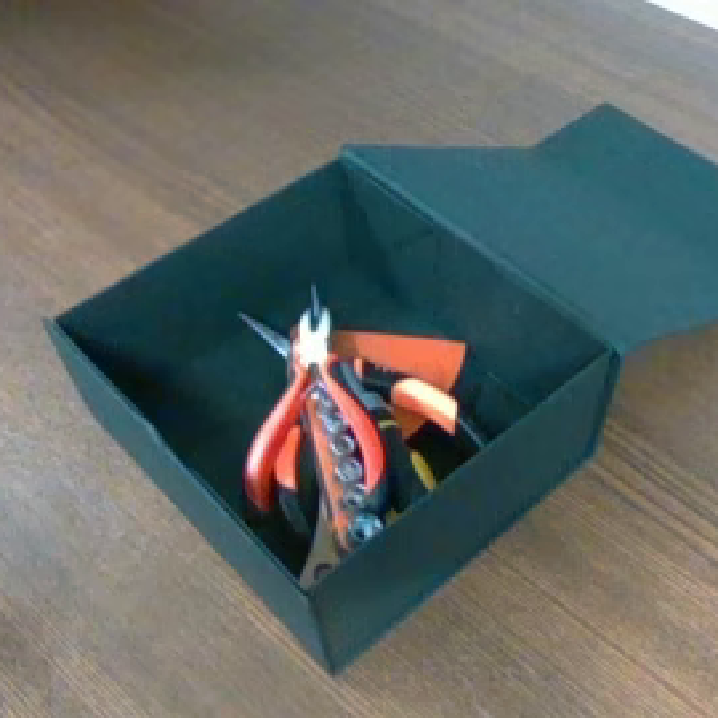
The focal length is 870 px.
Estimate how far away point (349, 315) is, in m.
0.510
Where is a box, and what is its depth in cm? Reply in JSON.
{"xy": [573, 248], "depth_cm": 46.3}
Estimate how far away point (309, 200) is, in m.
0.473
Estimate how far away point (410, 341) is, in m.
0.486
